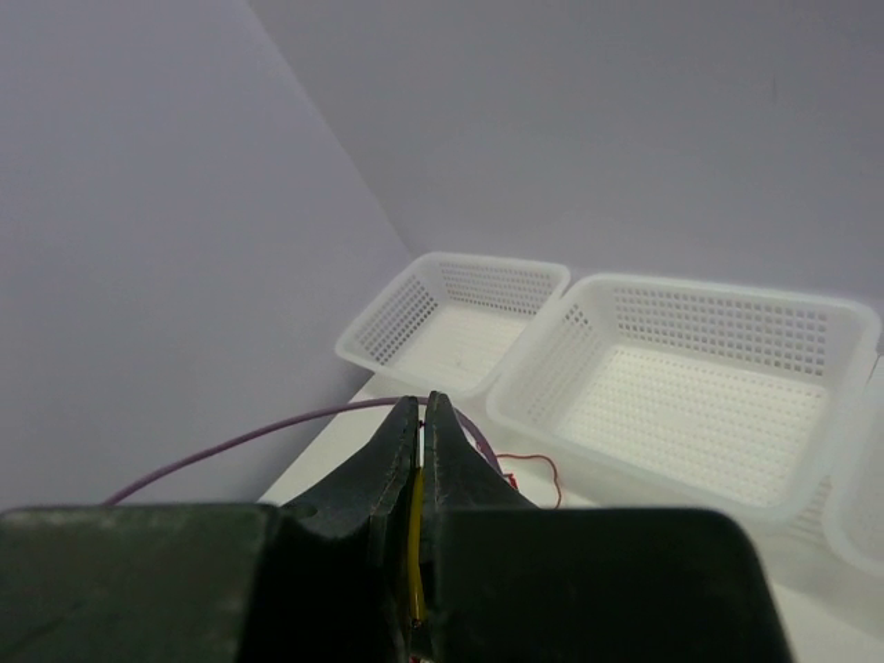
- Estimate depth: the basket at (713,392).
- 64.2 centimetres.
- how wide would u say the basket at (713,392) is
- 34.8 centimetres.
